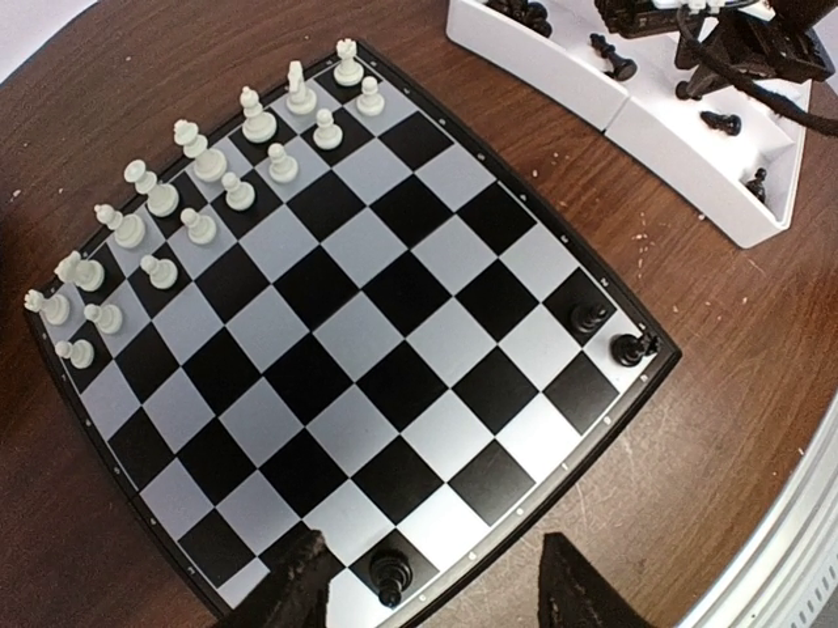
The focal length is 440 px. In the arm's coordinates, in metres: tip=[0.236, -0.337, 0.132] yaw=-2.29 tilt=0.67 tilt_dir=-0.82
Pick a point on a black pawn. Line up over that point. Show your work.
Black pawn: pixel (390, 572)
Spot straight below the gripper: (416, 495)
Error right in the picture ≈ -0.012 m
Error up in the picture ≈ -0.037 m
Picture right, in the arm's axes = (cos(yaw), sin(yaw)) = (cos(-2.29), sin(-2.29)) = (-0.659, -0.752)
Picture up, in the arm's axes = (-sin(yaw), cos(yaw)) = (0.752, -0.659)
Move = error right × picture right + error up × picture up = -0.012 × (-0.659, -0.752) + (-0.037) × (0.752, -0.659) = (-0.020, 0.033) m
Target = tip + move = (0.236, -0.337) + (-0.020, 0.033) = (0.216, -0.304) m
Distance to move = √((-0.020)² + 0.033²) = 0.039 m
Lined up before the move (within 0.02 m)? 0.039 ≥ 0.02, so no
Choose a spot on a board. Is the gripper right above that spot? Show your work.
Board: pixel (364, 369)
Spot straight below the gripper: (416, 495)
Error right in the picture ≈ -0.025 m
Error up in the picture ≈ 0.059 m
Picture right, in the arm's axes = (cos(yaw), sin(yaw)) = (cos(-2.29), sin(-2.29)) = (-0.659, -0.752)
Picture up, in the arm's axes = (-sin(yaw), cos(yaw)) = (0.752, -0.659)
Move = error right × picture right + error up × picture up = -0.025 × (-0.659, -0.752) + 0.059 × (0.752, -0.659) = (0.061, -0.020) m
Target = tip + move = (0.236, -0.337) + (0.061, -0.020) = (0.297, -0.357) m
Distance to move = √(0.061² + (-0.020)²) = 0.064 m
Lined up (within 0.02 m)? 0.064 ≥ 0.02, so no
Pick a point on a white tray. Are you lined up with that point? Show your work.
White tray: pixel (705, 164)
Spot straight below the gripper: (416, 495)
Error right in the picture ≈ 0.171 m
Error up in the picture ≈ 0.181 m
Picture right, in the arm's axes = (cos(yaw), sin(yaw)) = (cos(-2.29), sin(-2.29)) = (-0.659, -0.752)
Picture up, in the arm's axes = (-sin(yaw), cos(yaw)) = (0.752, -0.659)
Move = error right × picture right + error up × picture up = 0.171 × (-0.659, -0.752) + 0.181 × (0.752, -0.659) = (0.023, -0.248) m
Target = tip + move = (0.236, -0.337) + (0.023, -0.248) = (0.259, -0.585) m
Distance to move = √(0.023² + (-0.248)²) = 0.249 m
Lined up (within 0.02 m)? 0.249 ≥ 0.02, so no
